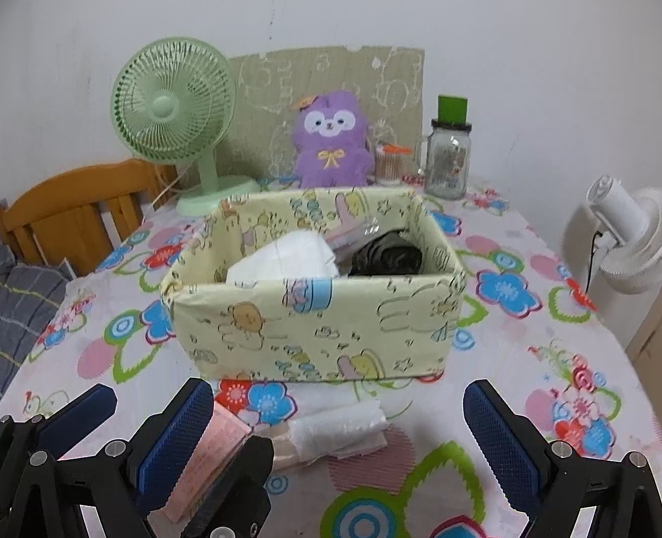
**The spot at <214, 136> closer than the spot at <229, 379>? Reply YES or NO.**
NO

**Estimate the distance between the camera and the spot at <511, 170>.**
61.0 cm

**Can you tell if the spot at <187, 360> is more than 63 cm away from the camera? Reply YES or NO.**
NO

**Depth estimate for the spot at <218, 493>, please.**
7.0 cm

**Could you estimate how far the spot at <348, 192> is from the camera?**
29.4 cm

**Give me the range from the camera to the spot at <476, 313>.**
28.2 cm

